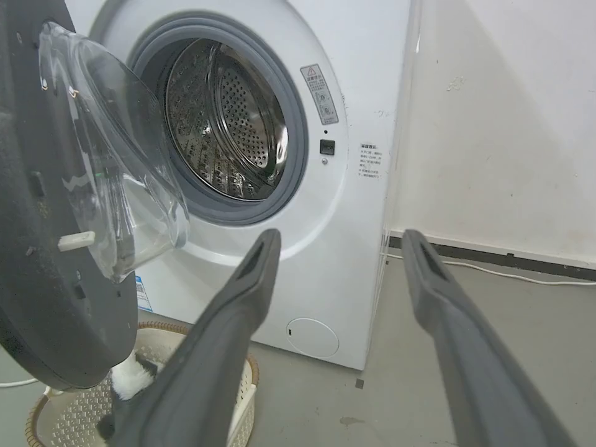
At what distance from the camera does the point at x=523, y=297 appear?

The camera is 808 mm from the point at x=523, y=297.

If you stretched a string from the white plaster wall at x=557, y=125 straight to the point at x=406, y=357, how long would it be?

Around 709 mm, point to point.

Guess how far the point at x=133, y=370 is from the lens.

That's 521 mm.

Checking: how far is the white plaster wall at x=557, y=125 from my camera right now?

Close to 709 mm.

